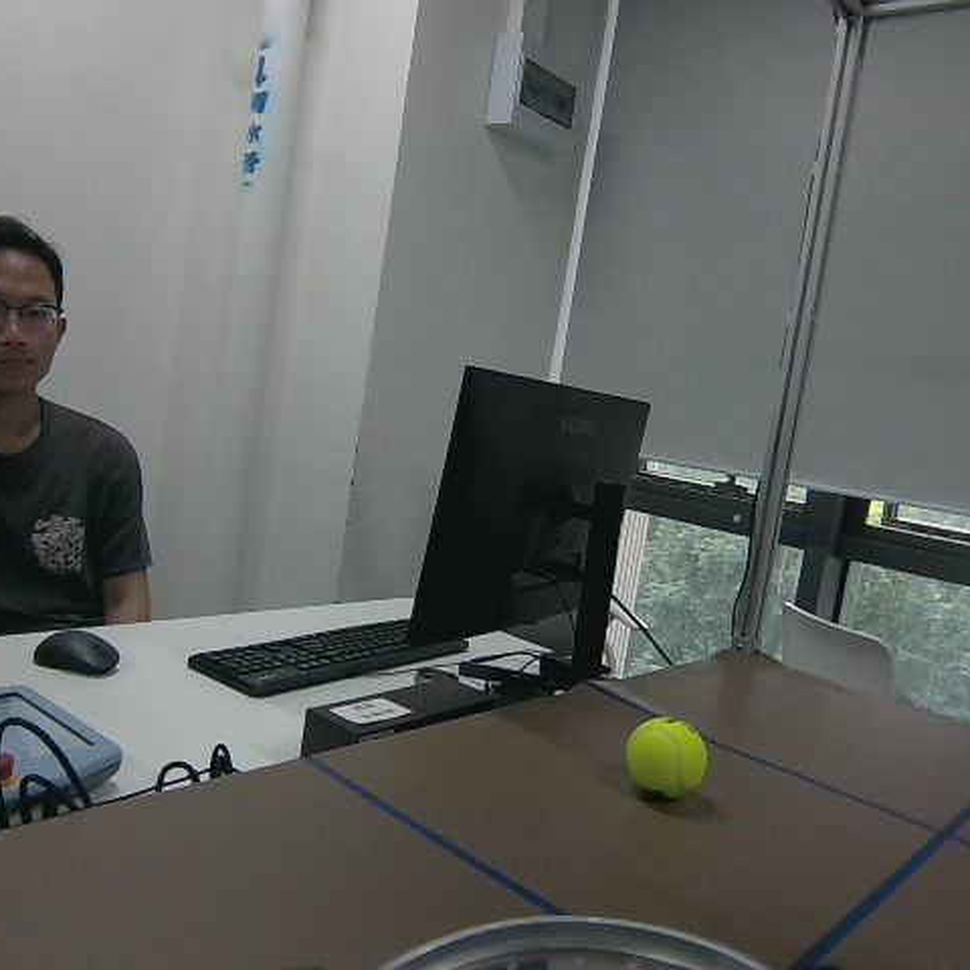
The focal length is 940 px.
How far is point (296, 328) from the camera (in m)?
2.488
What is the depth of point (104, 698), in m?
1.220
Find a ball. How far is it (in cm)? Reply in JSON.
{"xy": [667, 762], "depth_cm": 80.2}
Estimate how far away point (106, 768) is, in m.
0.956
